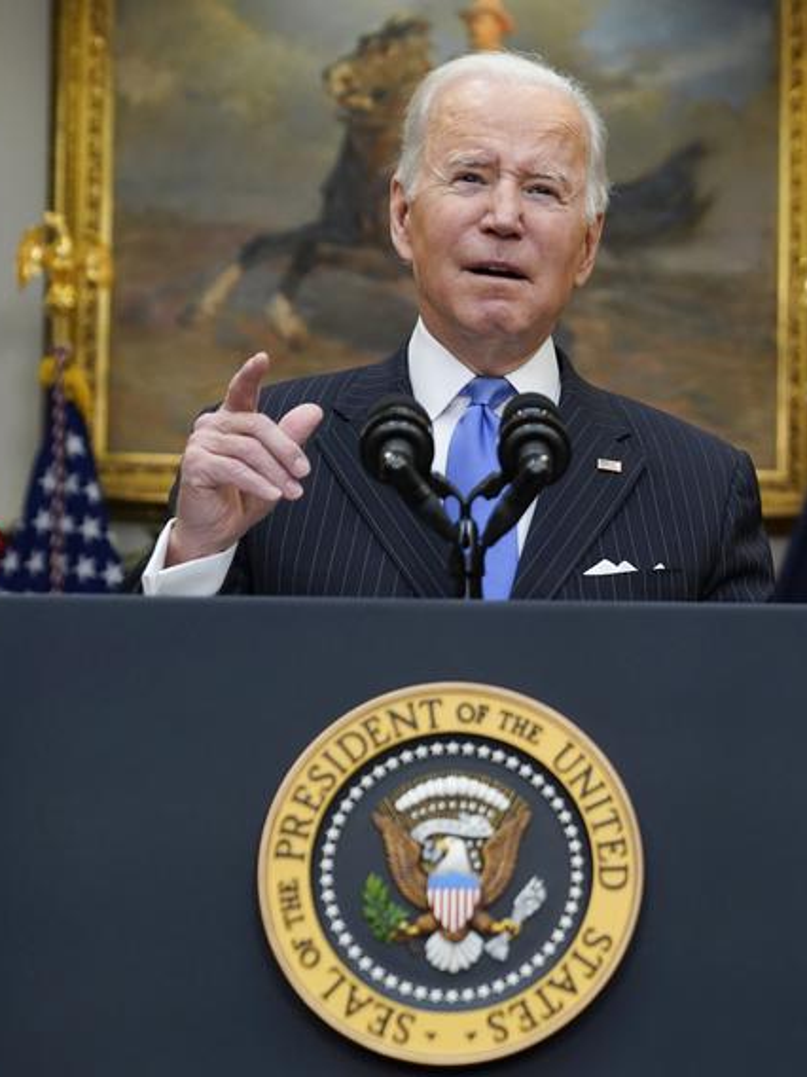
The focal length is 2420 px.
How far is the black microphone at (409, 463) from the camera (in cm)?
185.9
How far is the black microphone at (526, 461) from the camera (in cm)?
185.1
